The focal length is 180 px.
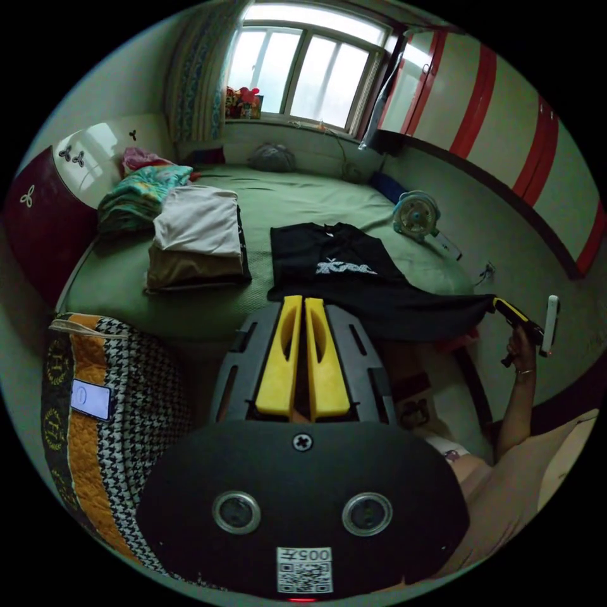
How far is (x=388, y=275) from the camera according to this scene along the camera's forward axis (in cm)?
83.0

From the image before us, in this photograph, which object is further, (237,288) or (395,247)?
(395,247)

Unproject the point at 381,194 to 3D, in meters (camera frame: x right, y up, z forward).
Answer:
(0.968, 1.455, 1.882)

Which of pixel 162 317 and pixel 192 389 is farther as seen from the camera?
pixel 192 389

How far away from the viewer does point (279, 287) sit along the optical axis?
667 millimetres

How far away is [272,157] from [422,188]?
175.1 centimetres

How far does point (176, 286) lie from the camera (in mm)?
483

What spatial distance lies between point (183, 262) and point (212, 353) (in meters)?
0.470

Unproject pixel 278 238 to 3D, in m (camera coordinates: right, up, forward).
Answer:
(-0.131, 0.332, 0.800)

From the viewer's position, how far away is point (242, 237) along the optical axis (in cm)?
67.4

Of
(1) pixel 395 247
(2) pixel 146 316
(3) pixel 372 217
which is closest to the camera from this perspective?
(2) pixel 146 316

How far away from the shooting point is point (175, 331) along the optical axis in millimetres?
527

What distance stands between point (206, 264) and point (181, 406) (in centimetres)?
65.3

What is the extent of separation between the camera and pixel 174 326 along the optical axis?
1.718ft

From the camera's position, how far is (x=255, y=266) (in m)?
0.697

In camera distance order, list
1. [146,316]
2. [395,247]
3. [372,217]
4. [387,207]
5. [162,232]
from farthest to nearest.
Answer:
[387,207], [372,217], [395,247], [146,316], [162,232]

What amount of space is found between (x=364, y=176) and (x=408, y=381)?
2.599 metres

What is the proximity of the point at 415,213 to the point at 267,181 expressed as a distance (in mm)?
1285

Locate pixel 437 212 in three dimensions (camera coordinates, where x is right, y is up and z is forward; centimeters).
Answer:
(102.2, 74.2, 103.9)

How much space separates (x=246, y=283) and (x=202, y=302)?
178 millimetres

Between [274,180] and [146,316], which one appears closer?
[146,316]

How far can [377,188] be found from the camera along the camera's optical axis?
1985 mm

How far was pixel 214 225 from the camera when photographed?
0.541 metres
